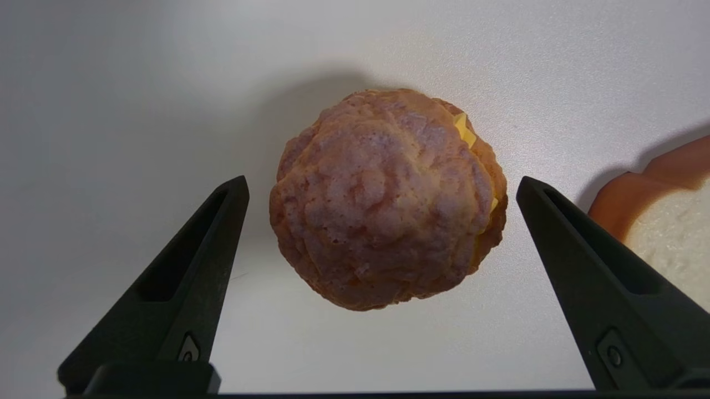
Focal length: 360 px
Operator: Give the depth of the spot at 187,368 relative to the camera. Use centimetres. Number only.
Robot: 6.0
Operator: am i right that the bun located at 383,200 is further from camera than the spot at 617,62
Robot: Nope.
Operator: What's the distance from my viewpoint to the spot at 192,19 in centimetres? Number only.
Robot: 13.7
